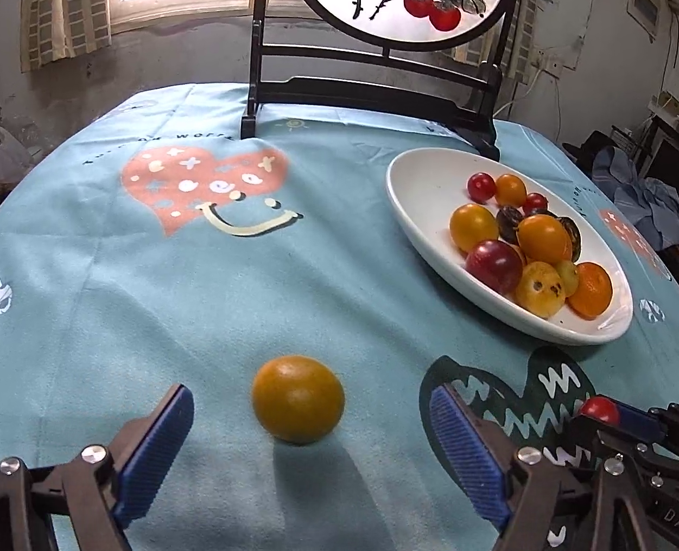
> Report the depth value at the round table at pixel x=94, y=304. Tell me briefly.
From the lens, the round table at pixel x=94, y=304 is about 6.3 inches away.
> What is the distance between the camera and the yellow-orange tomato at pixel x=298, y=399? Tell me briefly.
From the lens, the yellow-orange tomato at pixel x=298, y=399 is about 4.8 inches away.
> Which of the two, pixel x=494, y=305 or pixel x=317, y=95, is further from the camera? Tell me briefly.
Of pixel x=494, y=305 and pixel x=317, y=95, the one sitting further away is pixel x=317, y=95.
